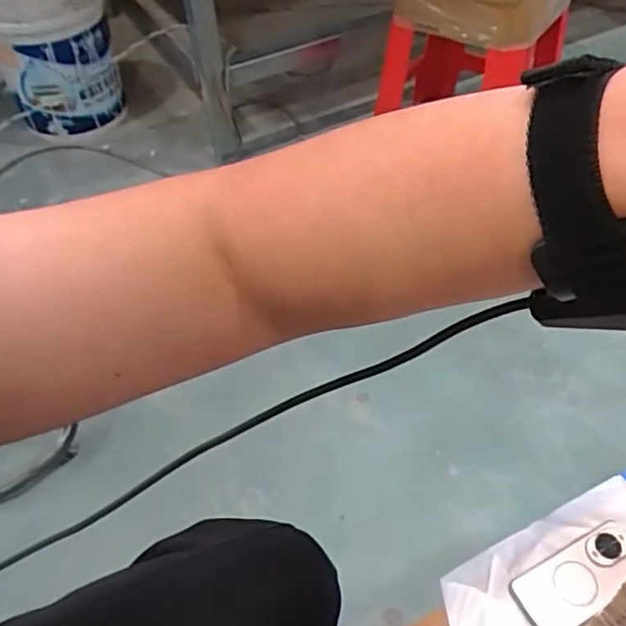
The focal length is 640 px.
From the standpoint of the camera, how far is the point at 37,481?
3.402 feet

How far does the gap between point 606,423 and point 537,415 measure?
0.117 m

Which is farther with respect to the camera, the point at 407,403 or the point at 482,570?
the point at 407,403

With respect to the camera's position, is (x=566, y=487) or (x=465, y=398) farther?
(x=465, y=398)

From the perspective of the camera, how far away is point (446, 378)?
114.3cm

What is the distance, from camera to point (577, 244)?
186 millimetres

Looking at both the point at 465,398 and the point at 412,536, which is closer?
the point at 412,536

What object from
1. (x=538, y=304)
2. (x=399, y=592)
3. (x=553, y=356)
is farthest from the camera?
(x=553, y=356)

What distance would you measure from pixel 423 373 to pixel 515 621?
485 millimetres

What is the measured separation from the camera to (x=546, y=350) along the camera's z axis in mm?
1227

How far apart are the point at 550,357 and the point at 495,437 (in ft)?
0.819

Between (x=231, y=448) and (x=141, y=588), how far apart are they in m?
0.604

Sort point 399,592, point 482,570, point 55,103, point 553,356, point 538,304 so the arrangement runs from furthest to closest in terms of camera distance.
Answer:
1. point 55,103
2. point 553,356
3. point 399,592
4. point 482,570
5. point 538,304

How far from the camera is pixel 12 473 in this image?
102.7 centimetres

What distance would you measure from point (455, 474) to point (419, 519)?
9.3 cm

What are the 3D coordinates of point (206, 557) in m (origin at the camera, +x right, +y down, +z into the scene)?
(-0.076, 0.175, 0.457)

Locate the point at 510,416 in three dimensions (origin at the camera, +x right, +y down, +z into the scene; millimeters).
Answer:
(343, 179, 1099)

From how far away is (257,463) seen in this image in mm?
1031

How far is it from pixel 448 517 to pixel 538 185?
2.819 feet

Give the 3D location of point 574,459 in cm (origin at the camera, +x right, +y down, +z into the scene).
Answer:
(42.6, 23.9, 103.1)

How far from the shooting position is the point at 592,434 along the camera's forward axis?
1.073 m

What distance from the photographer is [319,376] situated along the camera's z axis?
1.150m

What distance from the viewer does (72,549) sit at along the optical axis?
97.3 cm
